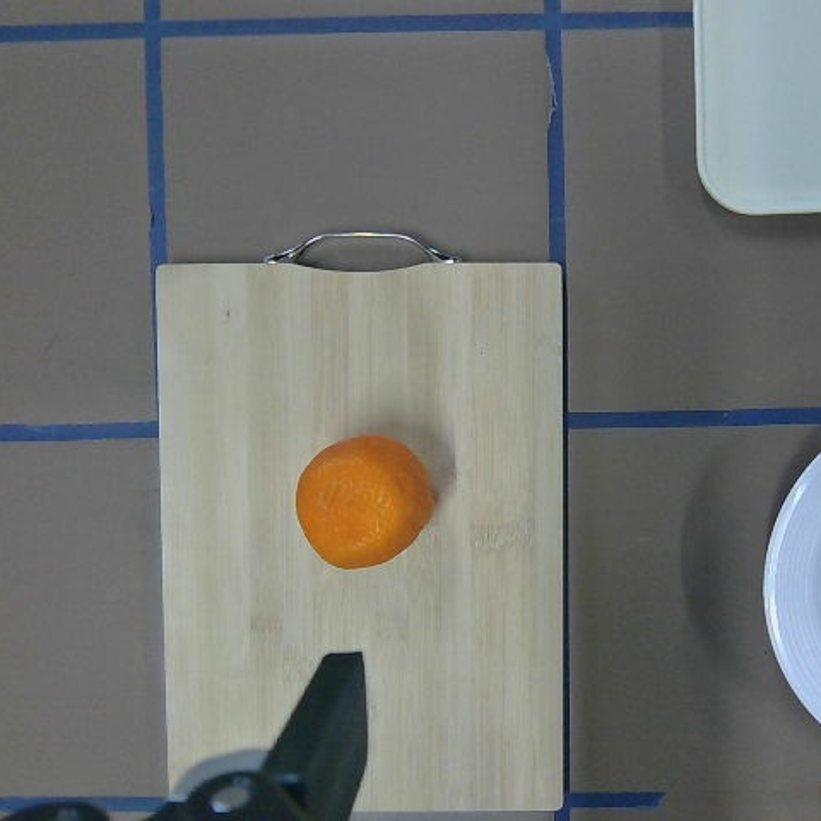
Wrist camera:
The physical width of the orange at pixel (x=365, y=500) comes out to 7 cm.
